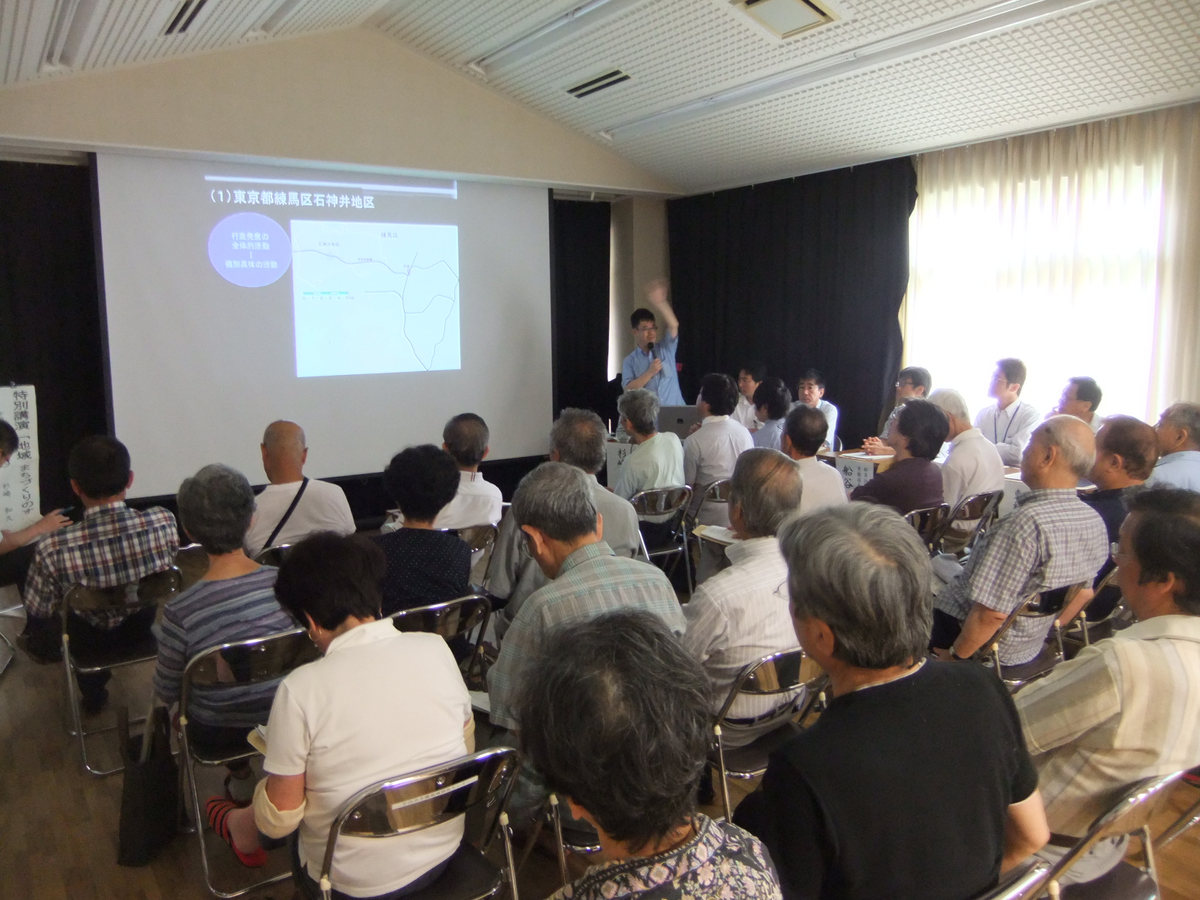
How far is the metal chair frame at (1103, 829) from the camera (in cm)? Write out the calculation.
Opposite edges: (1049, 899), (1185, 771)
Real span ≈ 30.8 cm
Apparent span = sqrt((1185 - 1049)^2 + (899 - 771)^2) = 187 px
Focal length ≈ 820 px
Depth = focal length * real span / apparent span = 820 * 30.8 / 187 = 135.1 cm
